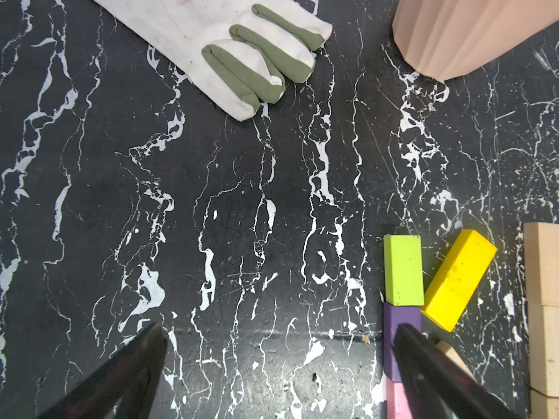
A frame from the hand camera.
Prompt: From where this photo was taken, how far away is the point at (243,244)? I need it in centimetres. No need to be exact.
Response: Looks like 23 centimetres.

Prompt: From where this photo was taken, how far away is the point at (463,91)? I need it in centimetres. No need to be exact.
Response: Looks like 26 centimetres.

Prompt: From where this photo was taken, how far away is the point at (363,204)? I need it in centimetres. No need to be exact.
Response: Looks like 24 centimetres.

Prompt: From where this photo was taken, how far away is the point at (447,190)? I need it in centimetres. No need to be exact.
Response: Looks like 24 centimetres.

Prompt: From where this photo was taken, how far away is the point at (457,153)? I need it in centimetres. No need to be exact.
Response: Looks like 25 centimetres.

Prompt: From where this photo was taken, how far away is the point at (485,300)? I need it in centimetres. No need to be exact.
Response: Looks like 23 centimetres.

